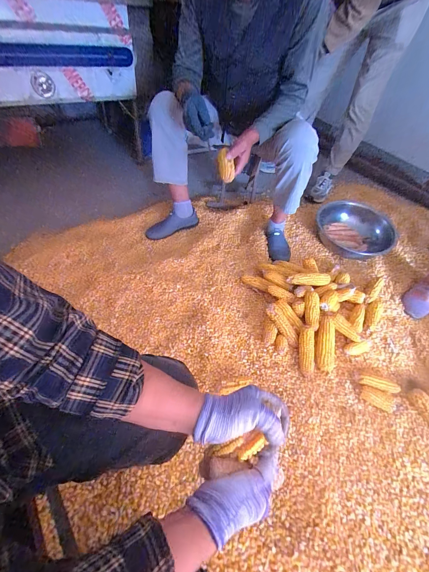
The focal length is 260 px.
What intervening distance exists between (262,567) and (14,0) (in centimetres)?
194.4

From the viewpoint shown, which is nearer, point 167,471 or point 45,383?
point 45,383

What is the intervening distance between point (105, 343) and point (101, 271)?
30.46 inches

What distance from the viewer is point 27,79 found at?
113.5 cm

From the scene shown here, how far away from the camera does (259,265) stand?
1107 millimetres

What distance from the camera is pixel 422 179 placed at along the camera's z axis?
1844 millimetres

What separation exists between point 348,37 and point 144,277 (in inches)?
75.35

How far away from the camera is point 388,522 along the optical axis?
0.58 meters

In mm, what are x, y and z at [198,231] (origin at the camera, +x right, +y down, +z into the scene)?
(-83, -277, 1325)

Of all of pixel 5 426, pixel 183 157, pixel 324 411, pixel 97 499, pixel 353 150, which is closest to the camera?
pixel 5 426

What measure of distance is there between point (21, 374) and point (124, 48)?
170.5cm

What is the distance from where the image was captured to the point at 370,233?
4.263 ft

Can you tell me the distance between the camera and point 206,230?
131.6 centimetres

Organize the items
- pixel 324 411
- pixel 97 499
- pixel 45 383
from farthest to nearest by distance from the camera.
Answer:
pixel 324 411 > pixel 97 499 > pixel 45 383

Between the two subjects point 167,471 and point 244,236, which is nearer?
point 167,471

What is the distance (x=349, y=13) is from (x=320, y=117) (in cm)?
87.4

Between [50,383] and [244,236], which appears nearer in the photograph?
[50,383]

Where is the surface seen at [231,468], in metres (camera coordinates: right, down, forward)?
(0.022, 0.232, 0.336)

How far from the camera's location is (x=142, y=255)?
1.16 metres

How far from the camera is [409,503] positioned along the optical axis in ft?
1.99

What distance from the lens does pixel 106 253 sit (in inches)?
43.03

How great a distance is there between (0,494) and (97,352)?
0.511 feet

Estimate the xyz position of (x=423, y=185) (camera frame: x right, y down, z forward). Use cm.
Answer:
(147.6, -70.7, 185.6)
